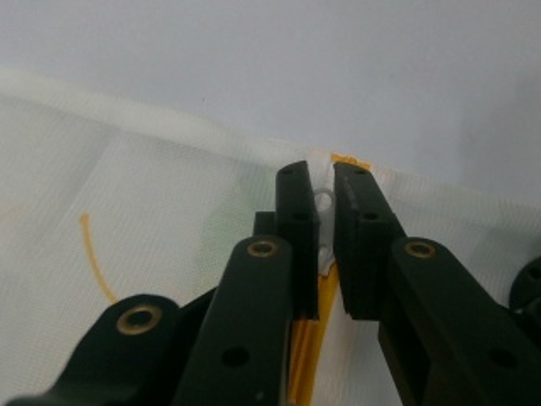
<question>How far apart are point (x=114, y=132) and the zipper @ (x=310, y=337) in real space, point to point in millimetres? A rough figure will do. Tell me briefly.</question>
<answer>roughly 89 millimetres</answer>
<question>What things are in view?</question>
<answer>Black gripper, white mesh material, orange zipper, pale surface</answer>
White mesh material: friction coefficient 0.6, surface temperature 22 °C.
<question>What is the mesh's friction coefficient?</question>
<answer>0.6</answer>
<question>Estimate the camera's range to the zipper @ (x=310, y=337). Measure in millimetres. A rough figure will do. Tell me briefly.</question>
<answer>99 millimetres.</answer>
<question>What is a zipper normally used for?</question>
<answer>It is used to open and close things such as bags, pouches or clothes.</answer>
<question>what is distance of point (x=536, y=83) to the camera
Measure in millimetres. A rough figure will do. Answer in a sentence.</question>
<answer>That's 137 millimetres.</answer>
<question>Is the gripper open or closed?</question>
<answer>Nearly closed</answer>
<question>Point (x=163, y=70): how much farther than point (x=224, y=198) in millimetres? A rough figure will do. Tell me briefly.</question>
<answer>Estimated 21 millimetres.</answer>
